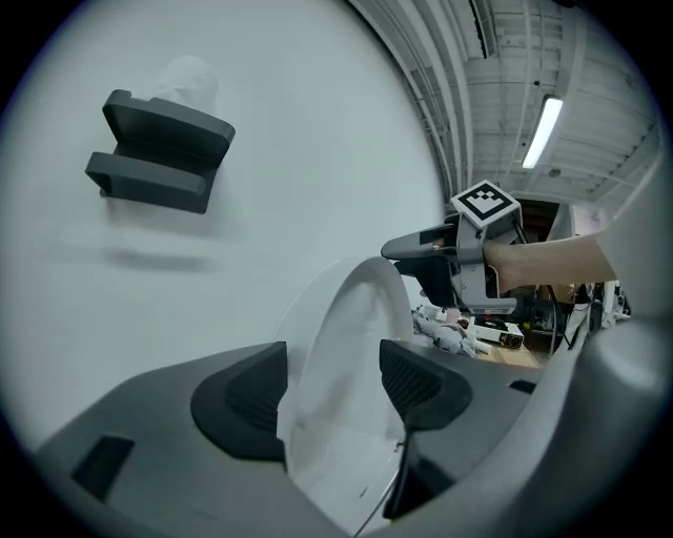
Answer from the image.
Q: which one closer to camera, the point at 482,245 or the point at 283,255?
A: The point at 482,245.
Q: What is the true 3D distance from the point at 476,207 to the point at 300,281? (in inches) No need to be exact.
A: ~14 in.
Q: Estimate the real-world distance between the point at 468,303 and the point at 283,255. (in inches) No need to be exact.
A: ~12 in.
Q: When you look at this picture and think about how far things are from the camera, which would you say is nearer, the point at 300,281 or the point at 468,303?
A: The point at 468,303.
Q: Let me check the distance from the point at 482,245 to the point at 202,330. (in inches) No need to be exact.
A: ~16 in.
